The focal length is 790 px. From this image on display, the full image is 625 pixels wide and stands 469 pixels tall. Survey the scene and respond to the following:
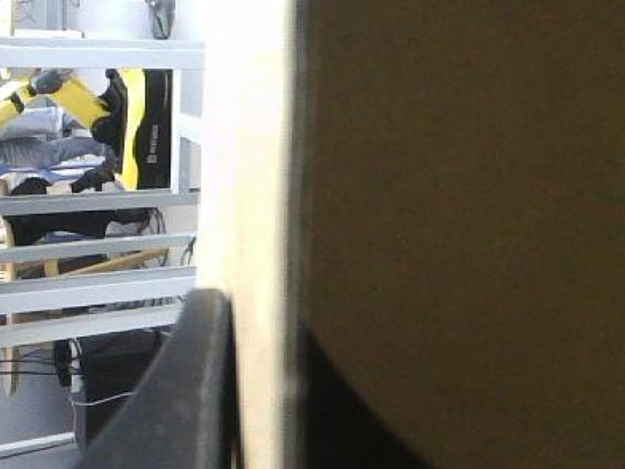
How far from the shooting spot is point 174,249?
364.0cm

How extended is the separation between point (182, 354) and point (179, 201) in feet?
11.20

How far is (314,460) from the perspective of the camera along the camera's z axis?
7.6 centimetres

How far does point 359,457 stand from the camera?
0.08m

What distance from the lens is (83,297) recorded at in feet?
6.67

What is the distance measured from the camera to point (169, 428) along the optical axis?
0.08 m

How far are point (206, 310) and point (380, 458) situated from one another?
1.49 inches

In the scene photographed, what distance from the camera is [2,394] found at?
10.536 ft

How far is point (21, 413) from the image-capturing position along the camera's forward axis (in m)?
3.14

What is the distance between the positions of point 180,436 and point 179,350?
0.02 meters

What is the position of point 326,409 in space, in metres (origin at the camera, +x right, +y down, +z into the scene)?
(0.001, 0.018, 0.086)

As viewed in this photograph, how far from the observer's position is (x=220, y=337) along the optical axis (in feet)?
0.33

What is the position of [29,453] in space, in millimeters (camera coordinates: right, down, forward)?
(-1025, 790, 2900)

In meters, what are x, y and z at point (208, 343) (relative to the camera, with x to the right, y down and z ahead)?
(-0.013, 0.013, 0.098)

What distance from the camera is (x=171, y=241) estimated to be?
349.0 cm
